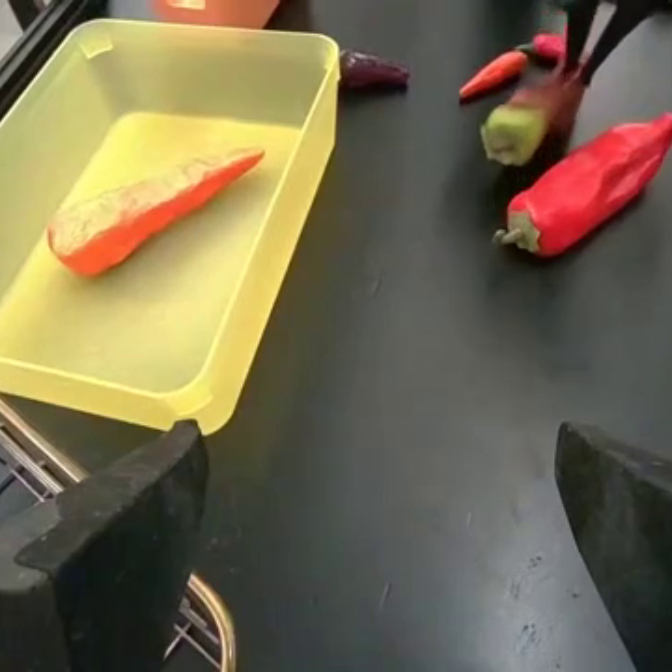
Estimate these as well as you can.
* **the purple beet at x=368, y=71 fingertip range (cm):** 38.5
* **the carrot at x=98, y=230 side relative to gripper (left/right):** left
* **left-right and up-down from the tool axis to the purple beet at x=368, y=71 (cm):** right: 1.6, up: 9.0
